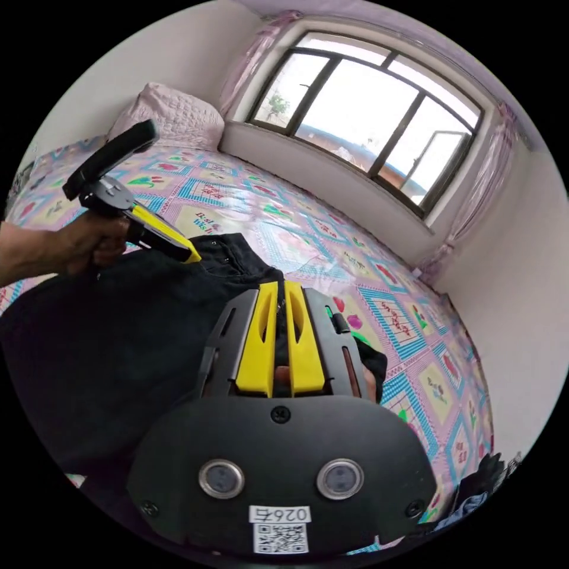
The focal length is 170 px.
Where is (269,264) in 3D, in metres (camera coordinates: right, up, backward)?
(-0.043, 0.066, -0.433)

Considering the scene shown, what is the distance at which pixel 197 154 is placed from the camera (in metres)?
1.10

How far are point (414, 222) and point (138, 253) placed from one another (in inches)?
74.99

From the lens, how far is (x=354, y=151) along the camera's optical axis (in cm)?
131.3

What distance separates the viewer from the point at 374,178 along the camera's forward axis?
1361 millimetres

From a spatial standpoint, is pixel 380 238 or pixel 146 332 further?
pixel 380 238

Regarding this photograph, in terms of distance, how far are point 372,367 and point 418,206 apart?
1.86m

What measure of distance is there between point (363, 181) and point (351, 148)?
468mm

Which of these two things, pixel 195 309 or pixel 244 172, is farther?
pixel 244 172

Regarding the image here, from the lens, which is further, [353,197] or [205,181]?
[353,197]

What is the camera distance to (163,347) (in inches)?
7.35

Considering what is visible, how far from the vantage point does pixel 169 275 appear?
0.860 ft

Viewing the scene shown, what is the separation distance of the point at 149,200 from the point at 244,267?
43.3 centimetres

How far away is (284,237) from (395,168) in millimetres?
1694

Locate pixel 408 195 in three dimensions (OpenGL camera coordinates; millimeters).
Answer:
(1306, 1003, -1323)

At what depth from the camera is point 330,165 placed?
131.7cm

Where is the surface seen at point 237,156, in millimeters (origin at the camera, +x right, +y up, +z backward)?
(-565, 1568, -1564)

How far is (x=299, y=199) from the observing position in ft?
3.76

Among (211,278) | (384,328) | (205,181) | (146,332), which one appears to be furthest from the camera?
(205,181)

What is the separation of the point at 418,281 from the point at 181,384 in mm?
1756

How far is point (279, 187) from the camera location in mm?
1172

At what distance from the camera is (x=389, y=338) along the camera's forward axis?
0.45 metres

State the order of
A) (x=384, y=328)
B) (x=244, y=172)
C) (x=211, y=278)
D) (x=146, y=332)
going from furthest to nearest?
1. (x=244, y=172)
2. (x=384, y=328)
3. (x=211, y=278)
4. (x=146, y=332)
